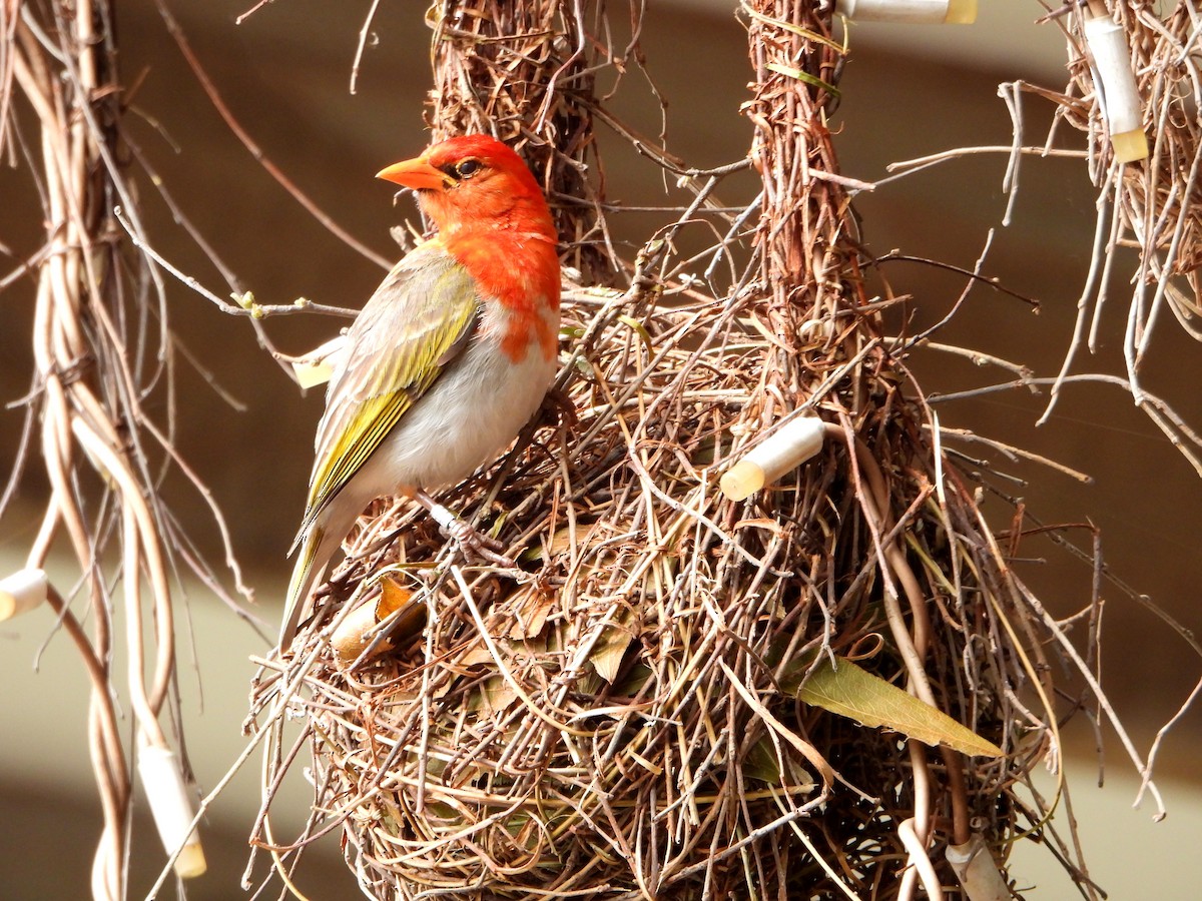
Question: Can the hand, opened 0.8 inches, get around the bird?
(1) Yes (2) No
Answer: 2

Question: What's your best estimate of how long the white stick at column 1117, row 88 is?
(1) 3.4 inches (2) 2.4 inches (3) 1.2 inches (4) 1.7 inches
Answer: 3

Question: Please tell me how long the bird is.
(1) 8.3 inches (2) 21.9 inches (3) 13.5 inches (4) 5.1 inches
Answer: 4

Question: Give me the depth of the green leaf at column 885, row 708.
(1) 9.9 inches (2) 15.2 inches
Answer: 2

Question: Is it the white stick at column 1117, row 88 or the bird that's closer to the camera?
(1) the white stick (2) the bird
Answer: 1

